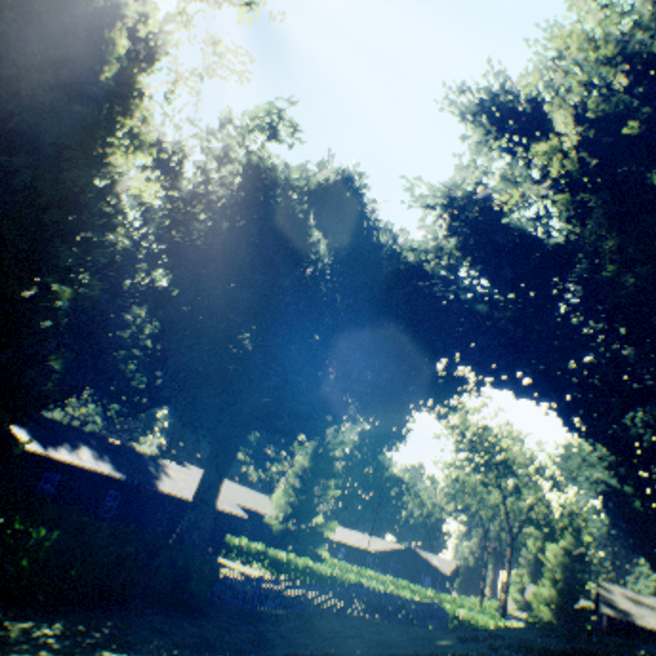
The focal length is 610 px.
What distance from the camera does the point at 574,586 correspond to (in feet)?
215

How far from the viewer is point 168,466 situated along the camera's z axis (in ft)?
164

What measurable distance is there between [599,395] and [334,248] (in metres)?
17.8

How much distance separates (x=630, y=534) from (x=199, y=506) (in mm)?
25926

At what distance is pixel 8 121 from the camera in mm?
18315

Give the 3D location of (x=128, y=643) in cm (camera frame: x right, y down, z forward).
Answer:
(-471, 741, 1523)

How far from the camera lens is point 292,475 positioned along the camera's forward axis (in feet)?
243

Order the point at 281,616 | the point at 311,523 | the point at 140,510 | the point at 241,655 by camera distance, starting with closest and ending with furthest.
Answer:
the point at 241,655 → the point at 281,616 → the point at 140,510 → the point at 311,523

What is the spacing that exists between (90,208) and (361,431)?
88.6ft

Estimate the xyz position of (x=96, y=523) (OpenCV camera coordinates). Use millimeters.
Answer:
(-9229, 7688, 25309)

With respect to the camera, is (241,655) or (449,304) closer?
(241,655)

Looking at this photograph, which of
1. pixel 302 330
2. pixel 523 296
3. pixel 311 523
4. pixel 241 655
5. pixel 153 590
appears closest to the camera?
pixel 241 655

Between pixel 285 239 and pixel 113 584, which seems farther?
pixel 285 239

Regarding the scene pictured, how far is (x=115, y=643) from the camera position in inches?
583

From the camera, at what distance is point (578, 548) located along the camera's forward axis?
67.4 metres

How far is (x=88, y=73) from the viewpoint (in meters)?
16.3

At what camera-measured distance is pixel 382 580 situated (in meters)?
72.7

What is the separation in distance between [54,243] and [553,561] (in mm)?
62793

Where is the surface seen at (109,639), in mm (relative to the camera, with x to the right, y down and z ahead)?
(-5163, 7324, 15238)

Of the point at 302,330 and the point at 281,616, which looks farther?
the point at 302,330

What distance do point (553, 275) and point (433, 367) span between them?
1301 centimetres

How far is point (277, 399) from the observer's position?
37736 millimetres

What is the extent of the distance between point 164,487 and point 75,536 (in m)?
26.5
